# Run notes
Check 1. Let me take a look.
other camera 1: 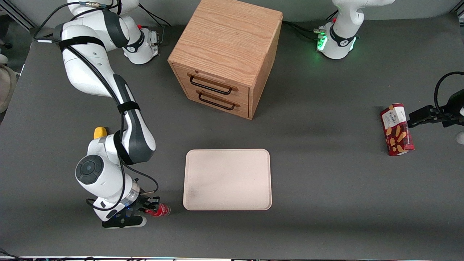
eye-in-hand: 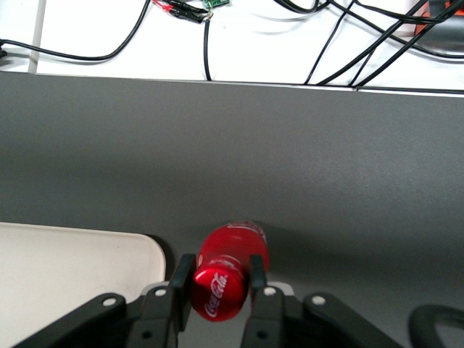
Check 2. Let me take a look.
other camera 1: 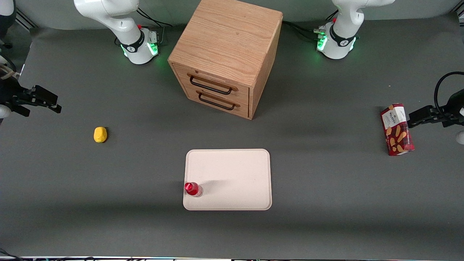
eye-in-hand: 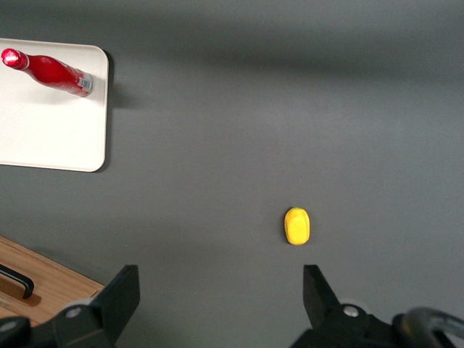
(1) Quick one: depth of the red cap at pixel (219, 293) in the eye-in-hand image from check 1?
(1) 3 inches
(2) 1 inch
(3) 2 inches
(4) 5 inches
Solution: 4
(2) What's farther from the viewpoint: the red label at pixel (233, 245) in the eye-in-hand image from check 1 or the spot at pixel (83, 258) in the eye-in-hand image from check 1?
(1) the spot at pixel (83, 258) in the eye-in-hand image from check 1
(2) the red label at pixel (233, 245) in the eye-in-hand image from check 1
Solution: 1
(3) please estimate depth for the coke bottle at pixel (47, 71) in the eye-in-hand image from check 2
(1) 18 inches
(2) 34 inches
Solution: 1
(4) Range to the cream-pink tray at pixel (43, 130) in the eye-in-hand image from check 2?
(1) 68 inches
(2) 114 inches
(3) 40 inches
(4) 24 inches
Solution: 4
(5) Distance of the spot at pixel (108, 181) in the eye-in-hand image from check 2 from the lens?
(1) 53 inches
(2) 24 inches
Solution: 2
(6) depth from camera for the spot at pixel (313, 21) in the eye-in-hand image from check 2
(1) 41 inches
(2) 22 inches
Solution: 2
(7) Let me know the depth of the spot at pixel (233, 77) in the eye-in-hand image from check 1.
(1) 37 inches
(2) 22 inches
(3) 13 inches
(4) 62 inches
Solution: 3
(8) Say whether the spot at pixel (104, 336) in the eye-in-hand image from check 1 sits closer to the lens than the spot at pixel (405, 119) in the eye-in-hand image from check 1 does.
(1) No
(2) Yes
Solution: 2
